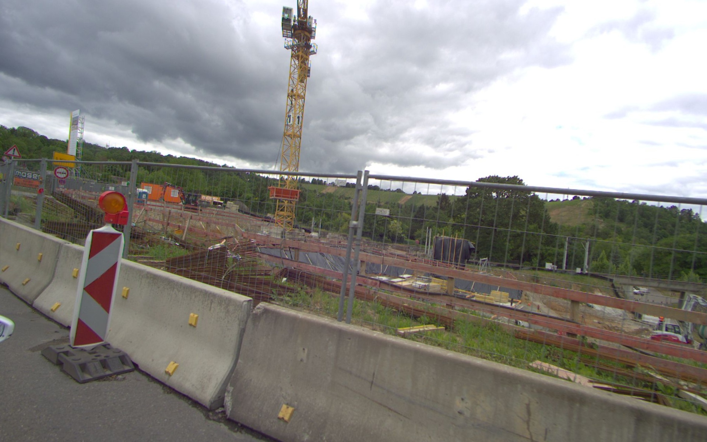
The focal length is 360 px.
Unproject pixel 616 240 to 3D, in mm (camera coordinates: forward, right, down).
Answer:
(2407, 1728, 62)

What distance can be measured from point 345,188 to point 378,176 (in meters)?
0.33

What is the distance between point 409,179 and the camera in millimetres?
2954

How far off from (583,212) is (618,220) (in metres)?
0.21

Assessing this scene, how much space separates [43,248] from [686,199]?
708 cm

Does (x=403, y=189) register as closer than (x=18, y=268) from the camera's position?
Yes

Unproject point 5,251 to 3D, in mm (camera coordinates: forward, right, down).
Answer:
(6003, -5779, 329)

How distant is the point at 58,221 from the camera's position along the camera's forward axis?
40.6 feet

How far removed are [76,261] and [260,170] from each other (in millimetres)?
2774

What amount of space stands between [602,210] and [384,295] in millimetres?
5392

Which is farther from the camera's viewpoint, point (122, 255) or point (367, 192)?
point (122, 255)

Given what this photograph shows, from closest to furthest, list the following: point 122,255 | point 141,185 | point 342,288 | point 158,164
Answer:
point 122,255
point 141,185
point 158,164
point 342,288

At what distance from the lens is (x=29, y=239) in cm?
548

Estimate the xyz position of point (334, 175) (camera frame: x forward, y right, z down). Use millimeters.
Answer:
(3291, -187, -485)

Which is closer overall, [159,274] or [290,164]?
[159,274]

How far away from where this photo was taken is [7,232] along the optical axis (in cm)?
609

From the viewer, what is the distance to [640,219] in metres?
2.42

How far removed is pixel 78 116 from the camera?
37612 millimetres

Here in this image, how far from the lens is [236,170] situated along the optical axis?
396cm

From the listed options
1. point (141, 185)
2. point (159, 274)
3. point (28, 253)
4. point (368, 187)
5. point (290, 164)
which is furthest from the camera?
point (290, 164)

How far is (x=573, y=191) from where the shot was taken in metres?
2.51

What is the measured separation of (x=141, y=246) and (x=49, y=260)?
19.4ft

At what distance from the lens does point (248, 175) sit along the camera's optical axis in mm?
3886
